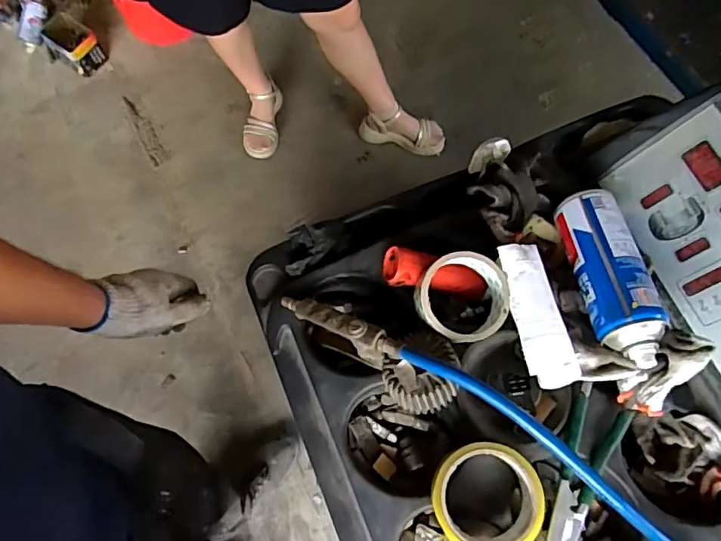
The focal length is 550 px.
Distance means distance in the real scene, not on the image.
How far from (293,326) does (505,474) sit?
0.26 m

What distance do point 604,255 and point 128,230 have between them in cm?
133.7

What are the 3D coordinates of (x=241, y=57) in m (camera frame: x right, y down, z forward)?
(-0.322, -0.575, 1.472)

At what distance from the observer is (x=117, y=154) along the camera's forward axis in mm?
1641

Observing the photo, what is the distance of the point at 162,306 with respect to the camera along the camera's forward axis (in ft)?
1.93

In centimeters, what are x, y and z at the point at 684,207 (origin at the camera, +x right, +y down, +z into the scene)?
(33.8, -6.6, 56.9)

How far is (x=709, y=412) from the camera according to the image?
0.56 metres

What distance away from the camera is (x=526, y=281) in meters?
0.53

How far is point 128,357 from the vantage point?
1368mm

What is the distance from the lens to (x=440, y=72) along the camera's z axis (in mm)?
1711

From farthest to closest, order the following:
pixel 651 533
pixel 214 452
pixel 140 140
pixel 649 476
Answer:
pixel 140 140
pixel 214 452
pixel 649 476
pixel 651 533

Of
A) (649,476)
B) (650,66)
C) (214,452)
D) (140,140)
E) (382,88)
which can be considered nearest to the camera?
(649,476)

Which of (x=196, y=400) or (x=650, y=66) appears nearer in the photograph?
(x=196, y=400)

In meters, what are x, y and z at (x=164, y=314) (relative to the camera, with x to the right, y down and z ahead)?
(-0.212, 0.048, 0.589)

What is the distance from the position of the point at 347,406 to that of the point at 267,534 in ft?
2.76

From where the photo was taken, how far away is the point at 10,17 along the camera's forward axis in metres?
1.80

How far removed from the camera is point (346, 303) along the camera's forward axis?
2.045 ft

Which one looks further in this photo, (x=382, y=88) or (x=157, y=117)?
(x=157, y=117)

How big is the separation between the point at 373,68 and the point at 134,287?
100.7 cm

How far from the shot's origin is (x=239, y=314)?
4.643 ft

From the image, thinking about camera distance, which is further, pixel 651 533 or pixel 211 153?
pixel 211 153

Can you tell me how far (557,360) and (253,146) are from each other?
130.0cm

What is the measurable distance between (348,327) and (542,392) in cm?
19.8
